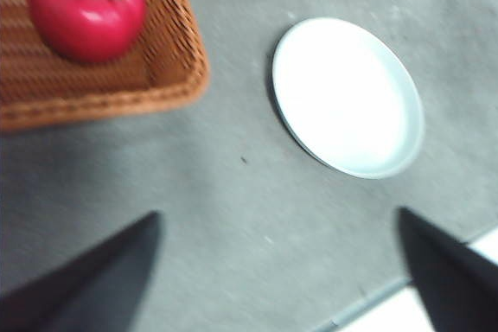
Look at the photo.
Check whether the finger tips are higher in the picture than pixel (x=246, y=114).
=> No.
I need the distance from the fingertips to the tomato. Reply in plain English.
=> Looks like 22.9 centimetres.
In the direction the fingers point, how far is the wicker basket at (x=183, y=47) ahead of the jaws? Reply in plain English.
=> About 21.0 centimetres.
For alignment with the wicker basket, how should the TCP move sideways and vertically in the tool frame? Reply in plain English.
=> Move 7.8 centimetres left and 2.0 centimetres up.
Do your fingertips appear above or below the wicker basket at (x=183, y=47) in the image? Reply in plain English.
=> The fingertips appear below the wicker basket at (x=183, y=47) in the image.
